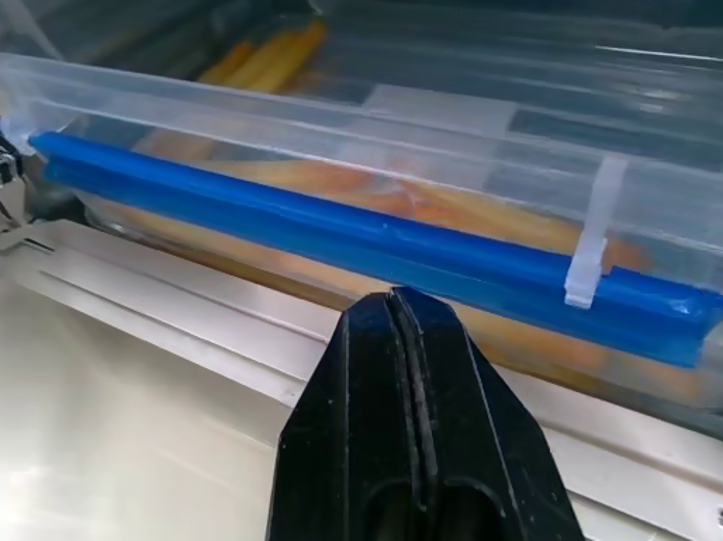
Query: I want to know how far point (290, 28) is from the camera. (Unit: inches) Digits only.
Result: 10.7
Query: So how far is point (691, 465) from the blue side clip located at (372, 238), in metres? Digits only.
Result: 0.076
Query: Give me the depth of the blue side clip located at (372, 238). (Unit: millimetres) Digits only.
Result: 99
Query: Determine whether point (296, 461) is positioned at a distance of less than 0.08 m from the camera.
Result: Yes
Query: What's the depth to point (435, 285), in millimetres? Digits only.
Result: 99
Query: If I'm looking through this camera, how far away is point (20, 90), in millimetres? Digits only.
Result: 132
